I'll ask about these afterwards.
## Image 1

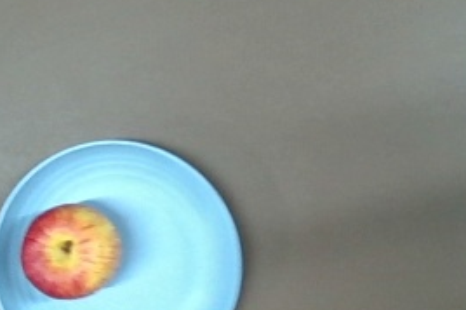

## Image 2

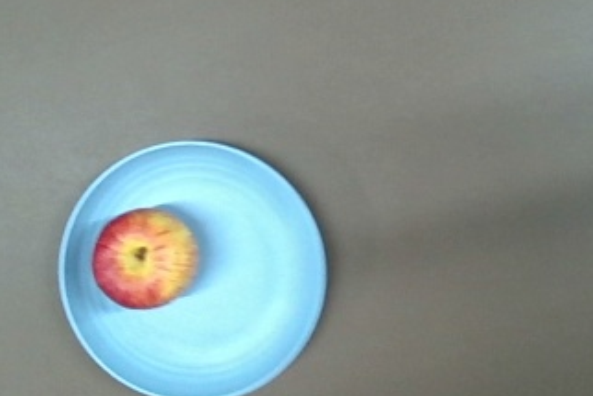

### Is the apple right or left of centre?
left

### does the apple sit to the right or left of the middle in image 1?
left

